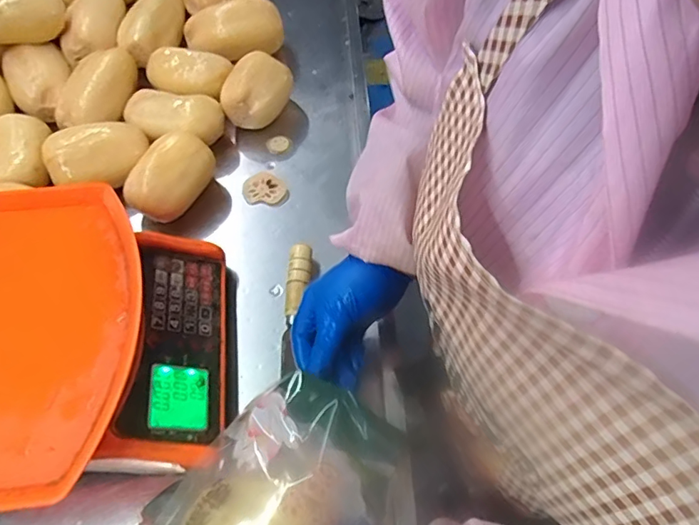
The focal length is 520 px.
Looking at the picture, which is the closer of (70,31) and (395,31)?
(395,31)

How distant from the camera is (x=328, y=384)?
0.462 m

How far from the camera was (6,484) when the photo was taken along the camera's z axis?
14.95 inches

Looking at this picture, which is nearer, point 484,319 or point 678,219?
point 678,219

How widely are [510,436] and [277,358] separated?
342mm

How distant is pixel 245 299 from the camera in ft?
1.968

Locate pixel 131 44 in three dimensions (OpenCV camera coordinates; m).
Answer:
(-0.294, -0.294, 0.699)

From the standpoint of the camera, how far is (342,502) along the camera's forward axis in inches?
16.02

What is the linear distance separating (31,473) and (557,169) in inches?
16.26

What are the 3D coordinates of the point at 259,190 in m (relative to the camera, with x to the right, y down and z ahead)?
(-0.114, -0.091, 0.656)

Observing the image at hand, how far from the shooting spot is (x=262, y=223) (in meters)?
0.639

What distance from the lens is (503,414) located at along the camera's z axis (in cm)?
25.5

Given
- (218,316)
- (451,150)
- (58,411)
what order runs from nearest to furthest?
(451,150) → (58,411) → (218,316)

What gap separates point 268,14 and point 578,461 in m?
0.719

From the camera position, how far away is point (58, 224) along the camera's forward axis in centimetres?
50.2

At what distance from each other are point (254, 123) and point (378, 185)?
316mm

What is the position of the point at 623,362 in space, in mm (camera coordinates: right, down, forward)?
(93, 34, 175)

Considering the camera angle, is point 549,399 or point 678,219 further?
point 549,399

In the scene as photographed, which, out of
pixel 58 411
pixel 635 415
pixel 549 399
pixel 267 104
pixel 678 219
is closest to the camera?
pixel 678 219

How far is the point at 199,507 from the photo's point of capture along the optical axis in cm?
41.7

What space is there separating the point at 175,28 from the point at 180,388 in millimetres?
524

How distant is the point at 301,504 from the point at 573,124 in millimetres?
335

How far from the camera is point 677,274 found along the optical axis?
15.6cm
